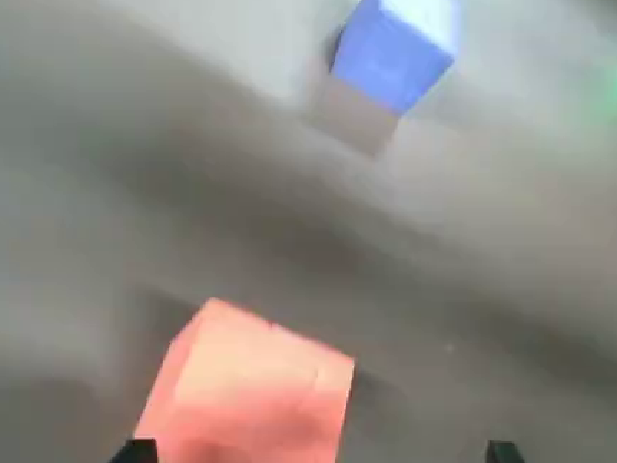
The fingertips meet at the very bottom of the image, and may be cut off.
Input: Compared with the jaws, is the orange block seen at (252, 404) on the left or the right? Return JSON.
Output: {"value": "left"}
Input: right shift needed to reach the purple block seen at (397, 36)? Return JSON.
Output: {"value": true}
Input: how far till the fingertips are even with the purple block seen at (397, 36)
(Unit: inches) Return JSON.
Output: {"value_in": 7.9}
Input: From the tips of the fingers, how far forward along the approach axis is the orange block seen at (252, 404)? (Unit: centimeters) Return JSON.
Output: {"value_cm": 3.5}
